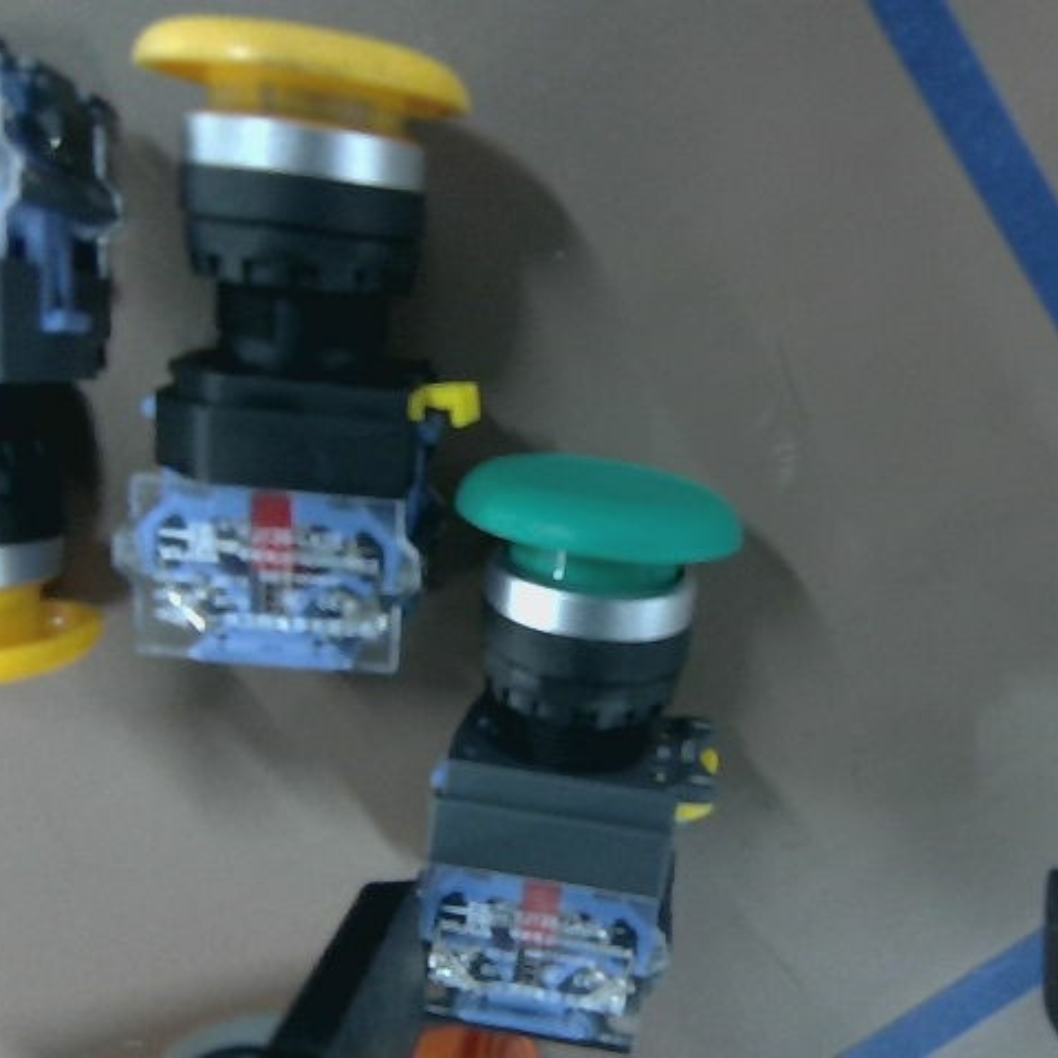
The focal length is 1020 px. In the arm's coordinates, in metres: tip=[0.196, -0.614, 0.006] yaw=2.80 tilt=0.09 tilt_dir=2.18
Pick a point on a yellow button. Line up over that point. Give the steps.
Yellow button: pixel (285, 333)
Going straight down, the gripper lands at: (714, 861)
Error right in the image ≈ -0.056 m
Error up in the image ≈ 0.087 m
Image right, in the arm's axes = (cos(yaw), sin(yaw)) = (cos(2.80), sin(2.80)) = (-0.942, 0.335)
Image up, in the arm's axes = (-sin(yaw), cos(yaw)) = (-0.335, -0.942)
Move = error right × image right + error up × image up = -0.056 × (-0.942, 0.335) + 0.087 × (-0.335, -0.942) = (0.024, -0.101) m
New position = tip + move = (0.196, -0.614) + (0.024, -0.101) = (0.220, -0.715) m
Length of the move = √(0.024² + (-0.101)²) = 0.104 m
Lined up before moving (within 0.02 m)? 0.104 ≥ 0.02, so no
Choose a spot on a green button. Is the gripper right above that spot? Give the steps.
Green button: pixel (583, 664)
Going straight down, the gripper lands at: (714, 861)
Error right in the image ≈ -0.021 m
Error up in the image ≈ 0.045 m
Image right, in the arm's axes = (cos(yaw), sin(yaw)) = (cos(2.80), sin(2.80)) = (-0.942, 0.335)
Image up, in the arm's axes = (-sin(yaw), cos(yaw)) = (-0.335, -0.942)
Move = error right × image right + error up × image up = -0.021 × (-0.942, 0.335) + 0.045 × (-0.335, -0.942) = (0.005, -0.049) m
New position = tip + move = (0.196, -0.614) + (0.005, -0.049) = (0.201, -0.663) m
Length of the move = √(0.005² + (-0.049)²) = 0.049 m
Lined up (within 0.02 m)? 0.049 ≥ 0.02, so no
